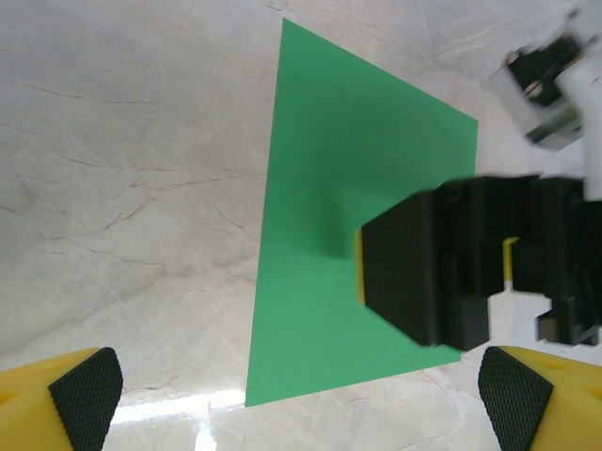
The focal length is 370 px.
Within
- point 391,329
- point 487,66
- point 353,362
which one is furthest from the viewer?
point 487,66

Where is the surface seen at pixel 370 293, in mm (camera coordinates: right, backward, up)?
(33, -165, -30)

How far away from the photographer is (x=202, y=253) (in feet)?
0.523

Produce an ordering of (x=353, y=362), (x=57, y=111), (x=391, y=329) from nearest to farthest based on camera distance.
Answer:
(x=57, y=111)
(x=353, y=362)
(x=391, y=329)

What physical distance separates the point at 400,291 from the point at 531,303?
0.947ft

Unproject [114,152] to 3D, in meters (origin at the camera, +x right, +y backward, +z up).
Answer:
(-0.068, -0.138, 0.028)

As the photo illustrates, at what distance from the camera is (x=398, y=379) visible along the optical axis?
0.241 m

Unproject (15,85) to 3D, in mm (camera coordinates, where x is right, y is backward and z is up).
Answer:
(-92, -120, 46)

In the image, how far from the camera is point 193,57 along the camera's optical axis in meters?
0.155

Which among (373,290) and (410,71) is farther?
(410,71)

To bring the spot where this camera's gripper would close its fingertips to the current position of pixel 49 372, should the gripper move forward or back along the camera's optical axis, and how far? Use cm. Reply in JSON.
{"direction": "back", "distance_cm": 1.7}

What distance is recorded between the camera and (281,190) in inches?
7.22

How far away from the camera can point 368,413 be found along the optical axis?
225 millimetres

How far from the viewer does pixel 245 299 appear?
0.567ft

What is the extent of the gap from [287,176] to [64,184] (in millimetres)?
96

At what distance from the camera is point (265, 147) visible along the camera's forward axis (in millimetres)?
177

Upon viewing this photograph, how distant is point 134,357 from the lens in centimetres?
14.3

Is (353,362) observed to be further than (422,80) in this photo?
No

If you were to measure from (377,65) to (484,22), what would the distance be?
5.79 inches

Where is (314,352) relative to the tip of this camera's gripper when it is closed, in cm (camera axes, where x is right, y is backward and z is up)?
(0.9, -10.5, -3.3)

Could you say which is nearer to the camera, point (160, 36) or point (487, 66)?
point (160, 36)

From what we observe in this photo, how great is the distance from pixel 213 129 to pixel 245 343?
0.099 meters

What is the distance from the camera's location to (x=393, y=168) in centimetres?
23.3

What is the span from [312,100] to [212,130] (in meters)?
0.061

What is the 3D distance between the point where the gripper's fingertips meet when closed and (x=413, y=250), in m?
0.074

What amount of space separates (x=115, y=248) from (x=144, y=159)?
36mm

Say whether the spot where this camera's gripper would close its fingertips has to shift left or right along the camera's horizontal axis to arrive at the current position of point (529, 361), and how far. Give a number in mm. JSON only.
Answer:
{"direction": "right", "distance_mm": 49}
